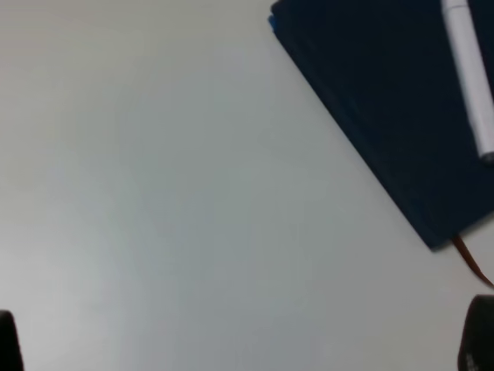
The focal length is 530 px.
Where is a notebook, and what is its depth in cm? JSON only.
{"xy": [374, 57], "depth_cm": 39.6}
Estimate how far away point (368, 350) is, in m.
0.345
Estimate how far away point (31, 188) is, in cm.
38.9
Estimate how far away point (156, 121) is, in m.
0.401
